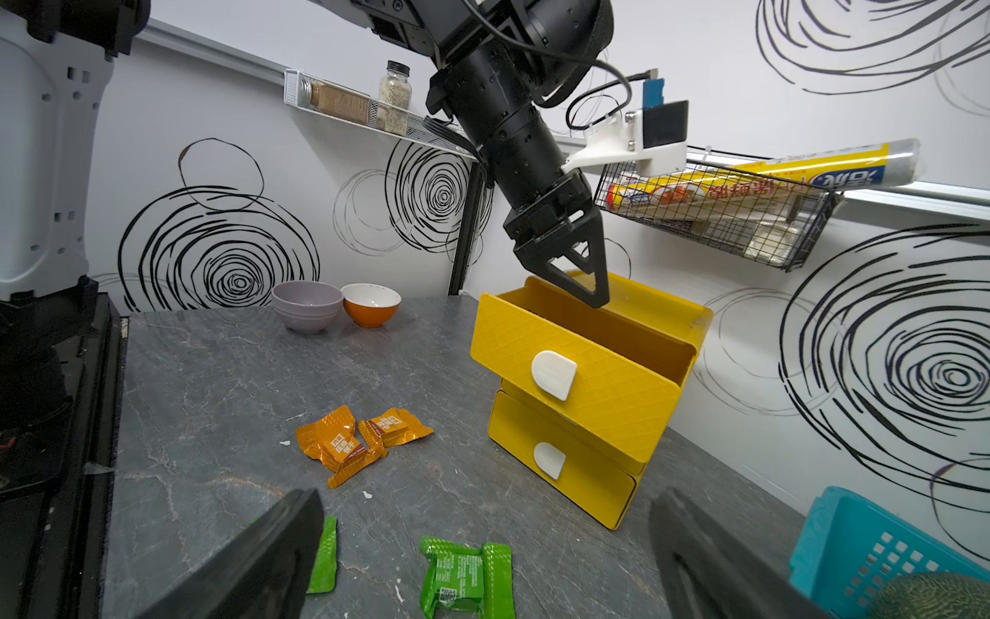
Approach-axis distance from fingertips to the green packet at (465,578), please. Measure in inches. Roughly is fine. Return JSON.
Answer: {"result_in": 4}
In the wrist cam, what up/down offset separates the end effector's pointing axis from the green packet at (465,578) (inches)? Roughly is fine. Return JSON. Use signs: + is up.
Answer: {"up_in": -9}
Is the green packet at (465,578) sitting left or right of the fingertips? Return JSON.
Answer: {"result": "left"}
